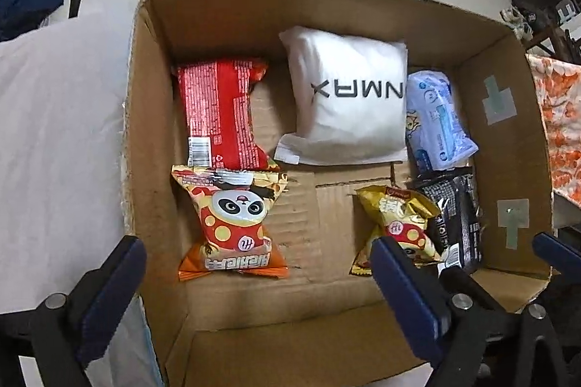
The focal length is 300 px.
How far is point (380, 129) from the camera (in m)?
0.224
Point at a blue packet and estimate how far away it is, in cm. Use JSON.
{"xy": [439, 141], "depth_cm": 24.0}
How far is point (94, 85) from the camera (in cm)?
26.0
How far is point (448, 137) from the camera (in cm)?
23.6
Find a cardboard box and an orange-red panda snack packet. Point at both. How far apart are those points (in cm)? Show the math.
Cardboard box: pixel (234, 339), depth ≈ 21.1 cm
Orange-red panda snack packet: pixel (231, 201), depth ≈ 20.6 cm
Difference in the image plane ≈ 11.8 cm
Depth difference = 21.1 − 20.6 = 0.5 cm
Total distance = √(difference in the image plane² + depth difference²) = √(11.8² + 0.5²) = 11.8 cm
